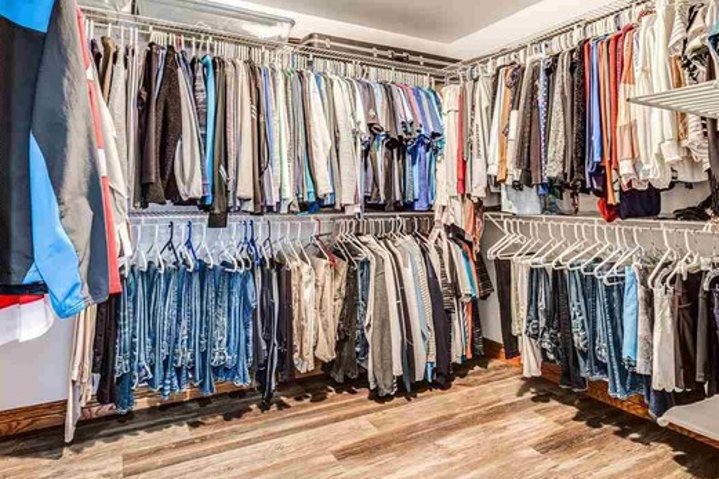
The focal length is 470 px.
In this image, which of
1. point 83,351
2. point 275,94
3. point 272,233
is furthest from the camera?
point 272,233

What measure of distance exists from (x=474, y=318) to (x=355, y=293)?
908mm

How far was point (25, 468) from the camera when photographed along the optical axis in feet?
6.73

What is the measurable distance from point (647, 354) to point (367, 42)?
2.70 m

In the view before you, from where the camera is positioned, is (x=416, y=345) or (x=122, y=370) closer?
(x=122, y=370)

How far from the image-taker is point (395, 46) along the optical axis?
3723mm

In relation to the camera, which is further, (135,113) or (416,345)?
(416,345)

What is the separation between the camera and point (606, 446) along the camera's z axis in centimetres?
224

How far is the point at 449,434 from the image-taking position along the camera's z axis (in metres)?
2.38

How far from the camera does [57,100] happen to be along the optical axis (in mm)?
1014

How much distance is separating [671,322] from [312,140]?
6.31ft

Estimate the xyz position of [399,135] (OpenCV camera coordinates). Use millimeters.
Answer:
(242, -629, 2912)

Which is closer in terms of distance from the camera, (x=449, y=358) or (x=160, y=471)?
(x=160, y=471)

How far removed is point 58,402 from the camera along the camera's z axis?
248 cm

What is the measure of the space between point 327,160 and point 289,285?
0.72m

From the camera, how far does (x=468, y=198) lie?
3.12m

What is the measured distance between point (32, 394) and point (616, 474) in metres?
2.84

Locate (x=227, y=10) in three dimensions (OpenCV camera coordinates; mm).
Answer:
(-723, -1247, 2595)

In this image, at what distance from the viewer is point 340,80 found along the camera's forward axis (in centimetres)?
278

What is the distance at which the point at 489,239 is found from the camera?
141 inches

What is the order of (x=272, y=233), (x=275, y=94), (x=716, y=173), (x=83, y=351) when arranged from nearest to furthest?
(x=716, y=173)
(x=83, y=351)
(x=275, y=94)
(x=272, y=233)

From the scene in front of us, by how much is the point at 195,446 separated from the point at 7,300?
144 centimetres

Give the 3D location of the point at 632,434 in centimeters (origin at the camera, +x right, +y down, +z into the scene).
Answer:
(135, 96, 236)
